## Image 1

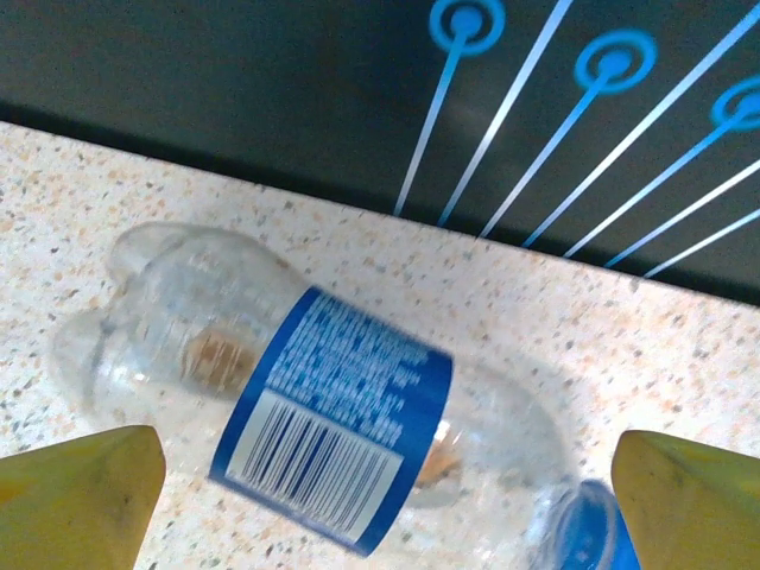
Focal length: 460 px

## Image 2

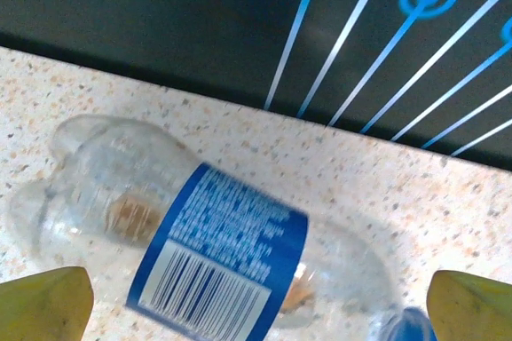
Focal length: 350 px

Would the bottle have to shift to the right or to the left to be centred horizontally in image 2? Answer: right
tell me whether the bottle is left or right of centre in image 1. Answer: left
